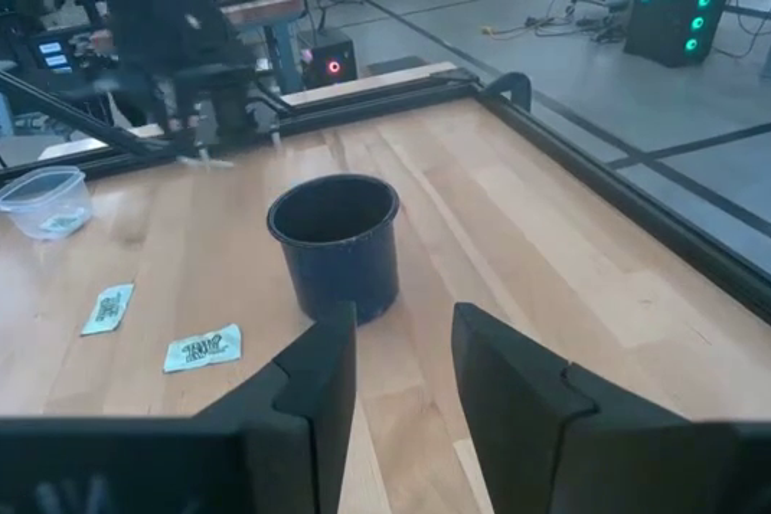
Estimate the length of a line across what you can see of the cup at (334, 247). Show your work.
True size ≈ 8.5 cm
Opposite edges: (282, 247), (395, 249)
Size in pixels = √((395 - 282)² + (249 - 247)²) = 113 px
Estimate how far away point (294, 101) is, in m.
0.794
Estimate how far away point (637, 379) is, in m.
0.306
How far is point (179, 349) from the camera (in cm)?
38.4
